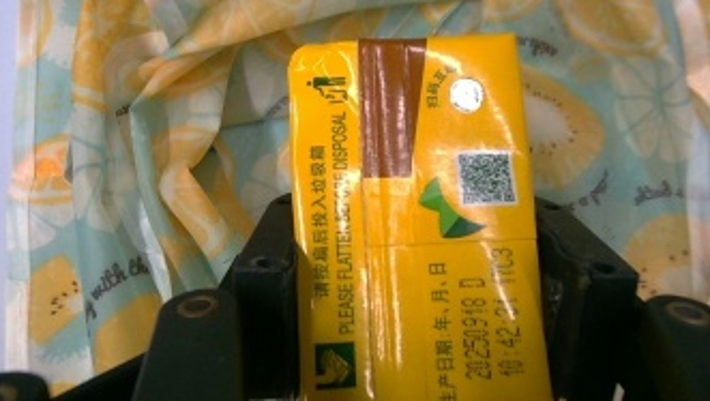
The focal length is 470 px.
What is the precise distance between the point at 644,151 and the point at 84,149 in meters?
0.183

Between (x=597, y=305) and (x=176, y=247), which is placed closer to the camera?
(x=597, y=305)

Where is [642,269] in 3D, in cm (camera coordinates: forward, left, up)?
(16.5, -10.3, -2.5)

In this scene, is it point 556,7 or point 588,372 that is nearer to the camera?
point 588,372

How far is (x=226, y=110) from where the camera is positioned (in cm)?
18.1

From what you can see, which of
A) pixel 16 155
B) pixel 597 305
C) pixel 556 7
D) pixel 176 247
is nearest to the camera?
pixel 597 305

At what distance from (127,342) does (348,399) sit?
0.084 metres

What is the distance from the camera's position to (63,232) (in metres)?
0.177

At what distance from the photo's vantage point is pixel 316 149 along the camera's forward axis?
8.1 centimetres

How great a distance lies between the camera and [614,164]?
159mm

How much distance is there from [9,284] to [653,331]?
0.689 feet

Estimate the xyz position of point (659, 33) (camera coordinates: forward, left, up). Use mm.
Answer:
(142, -96, 52)

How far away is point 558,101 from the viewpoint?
15.6 cm

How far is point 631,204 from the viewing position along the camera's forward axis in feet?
0.540

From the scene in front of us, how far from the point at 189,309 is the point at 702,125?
6.61 inches

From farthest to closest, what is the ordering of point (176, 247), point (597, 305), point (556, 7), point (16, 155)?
point (16, 155), point (556, 7), point (176, 247), point (597, 305)

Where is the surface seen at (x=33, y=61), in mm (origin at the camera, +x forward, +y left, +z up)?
(182, 125, 54)

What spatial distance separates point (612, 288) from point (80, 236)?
133mm

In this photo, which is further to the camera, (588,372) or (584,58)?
(584,58)

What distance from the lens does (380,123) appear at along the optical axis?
80 mm

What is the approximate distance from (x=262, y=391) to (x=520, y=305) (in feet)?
0.143

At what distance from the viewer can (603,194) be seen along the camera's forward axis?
0.155 metres

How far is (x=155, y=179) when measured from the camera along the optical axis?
143 mm
